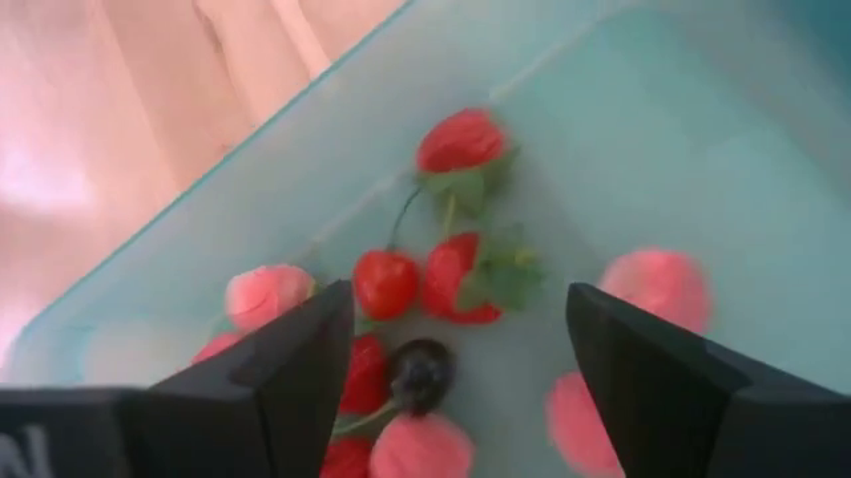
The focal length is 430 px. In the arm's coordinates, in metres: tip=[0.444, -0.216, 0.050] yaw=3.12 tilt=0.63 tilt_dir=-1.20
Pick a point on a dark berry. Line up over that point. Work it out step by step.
Dark berry: pixel (422, 372)
Where the gripper would land: (484, 315)
Offset right in the picture ≈ -0.022 m
Offset up in the picture ≈ -0.018 m
Picture right, in the arm's axes = (cos(yaw), sin(yaw)) = (cos(3.12), sin(3.12)) = (-1.000, 0.022)
Picture up, in the arm's axes = (-sin(yaw), cos(yaw)) = (-0.022, -1.000)
Move = offset right · picture right + offset up · picture up = -0.022 · (-1.000, 0.022) + (-0.018) · (-0.022, -1.000) = (0.022, 0.018) m
Target = tip + move = (0.444, -0.216) + (0.022, 0.018) = (0.466, -0.198) m
Distance to move = √(0.022² + 0.018²) = 0.028 m
Already lined up (within 0.02 m)? 0.028 ≥ 0.02, so no
